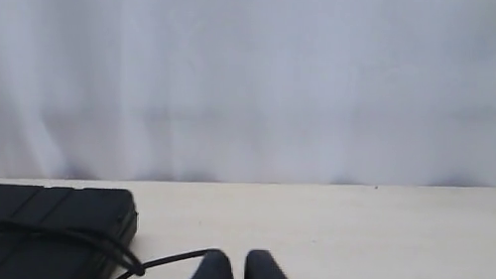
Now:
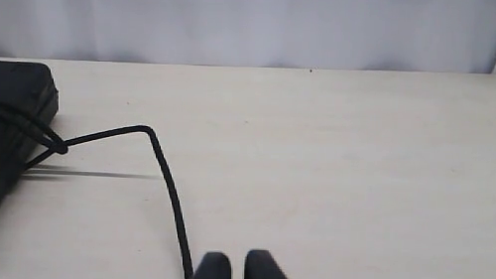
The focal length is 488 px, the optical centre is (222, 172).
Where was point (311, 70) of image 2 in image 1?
[377, 187]
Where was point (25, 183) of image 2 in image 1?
out of view
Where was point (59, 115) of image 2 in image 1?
[137, 235]
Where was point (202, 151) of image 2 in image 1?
hidden
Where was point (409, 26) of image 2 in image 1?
[477, 145]
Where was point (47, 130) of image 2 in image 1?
[127, 252]
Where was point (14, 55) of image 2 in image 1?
[101, 177]
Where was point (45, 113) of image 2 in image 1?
[126, 236]
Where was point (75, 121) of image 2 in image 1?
[152, 241]
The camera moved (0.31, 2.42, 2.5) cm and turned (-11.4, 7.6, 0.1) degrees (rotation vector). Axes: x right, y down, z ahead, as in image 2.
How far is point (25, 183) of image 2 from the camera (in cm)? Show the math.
Same point in image 1: out of view, so can't triangulate
Depth by eye ≈ 46.3 cm
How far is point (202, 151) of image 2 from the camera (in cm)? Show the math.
Same point in image 1: hidden, so can't triangulate
Depth by eye ≈ 52.5 cm
